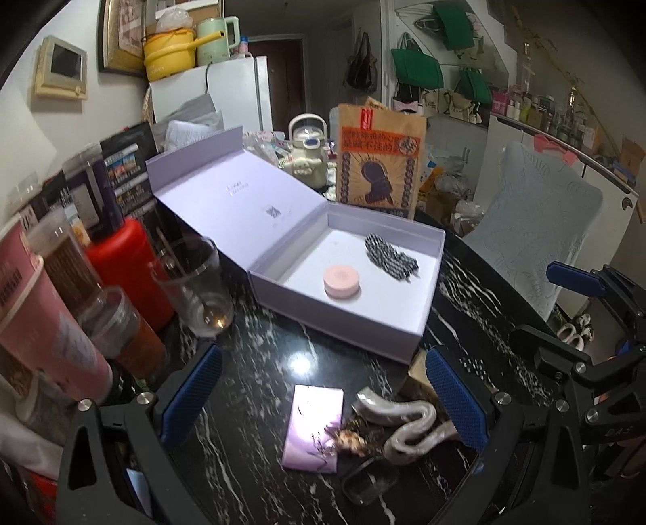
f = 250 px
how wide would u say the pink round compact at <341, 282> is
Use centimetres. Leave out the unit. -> 4.9
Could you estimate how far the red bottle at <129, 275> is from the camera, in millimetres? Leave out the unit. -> 237
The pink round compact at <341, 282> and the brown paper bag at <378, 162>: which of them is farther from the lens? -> brown paper bag
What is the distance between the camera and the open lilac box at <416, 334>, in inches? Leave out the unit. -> 9.1
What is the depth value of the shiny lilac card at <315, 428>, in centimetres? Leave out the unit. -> 20.3
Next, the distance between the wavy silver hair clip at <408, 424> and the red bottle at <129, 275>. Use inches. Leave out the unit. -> 13.6
